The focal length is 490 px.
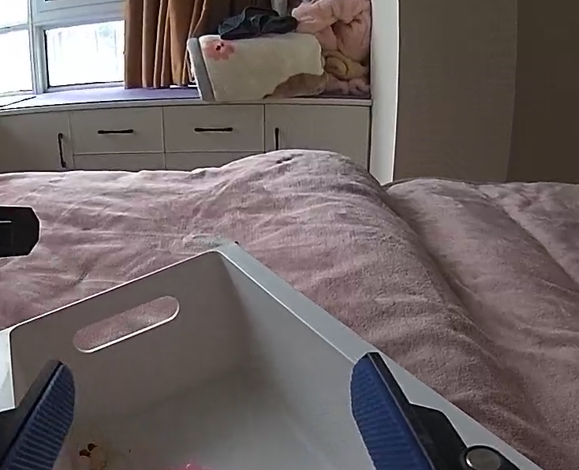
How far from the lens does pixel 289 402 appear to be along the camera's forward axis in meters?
0.309

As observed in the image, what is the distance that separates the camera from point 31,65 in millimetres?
2055

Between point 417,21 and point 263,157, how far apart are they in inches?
30.03

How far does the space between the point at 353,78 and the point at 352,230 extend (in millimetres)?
1305

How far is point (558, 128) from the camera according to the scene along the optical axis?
1451 millimetres

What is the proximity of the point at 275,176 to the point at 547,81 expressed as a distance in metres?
1.214

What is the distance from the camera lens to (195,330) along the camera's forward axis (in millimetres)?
347

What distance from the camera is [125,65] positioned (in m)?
2.006

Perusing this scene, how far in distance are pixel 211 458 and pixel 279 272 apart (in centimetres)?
20.5

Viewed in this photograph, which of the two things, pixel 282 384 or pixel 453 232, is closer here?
pixel 282 384

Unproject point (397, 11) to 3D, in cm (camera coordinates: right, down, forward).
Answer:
(32.0, -61.6, 123.1)

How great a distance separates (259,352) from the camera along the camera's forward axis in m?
0.327

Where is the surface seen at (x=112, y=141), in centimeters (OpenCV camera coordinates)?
(-63.1, -34.0, 164.2)

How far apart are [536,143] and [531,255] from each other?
3.567ft

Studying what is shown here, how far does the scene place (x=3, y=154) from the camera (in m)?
1.620

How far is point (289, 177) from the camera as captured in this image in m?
0.676

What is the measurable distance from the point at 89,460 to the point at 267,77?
145.2 cm

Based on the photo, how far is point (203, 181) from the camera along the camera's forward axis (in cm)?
74.8

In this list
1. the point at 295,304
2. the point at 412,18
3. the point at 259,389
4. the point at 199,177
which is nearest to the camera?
the point at 295,304

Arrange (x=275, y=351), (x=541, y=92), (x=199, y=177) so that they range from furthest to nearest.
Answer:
(x=541, y=92), (x=199, y=177), (x=275, y=351)

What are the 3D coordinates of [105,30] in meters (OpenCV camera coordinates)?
(-0.855, -0.992, 2.058)

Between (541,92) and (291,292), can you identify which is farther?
(541,92)

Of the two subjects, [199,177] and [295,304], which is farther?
[199,177]
